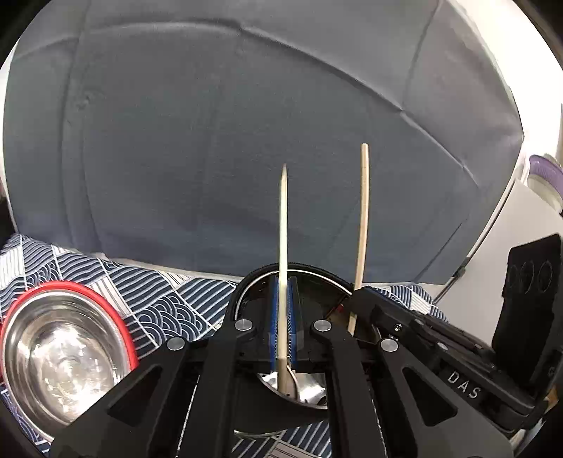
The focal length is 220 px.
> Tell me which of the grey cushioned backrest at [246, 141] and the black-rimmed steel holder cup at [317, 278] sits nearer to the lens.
black-rimmed steel holder cup
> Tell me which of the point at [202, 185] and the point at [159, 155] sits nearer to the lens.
point at [159, 155]
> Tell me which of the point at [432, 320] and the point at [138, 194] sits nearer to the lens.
point at [432, 320]
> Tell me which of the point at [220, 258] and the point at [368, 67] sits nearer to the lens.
point at [368, 67]
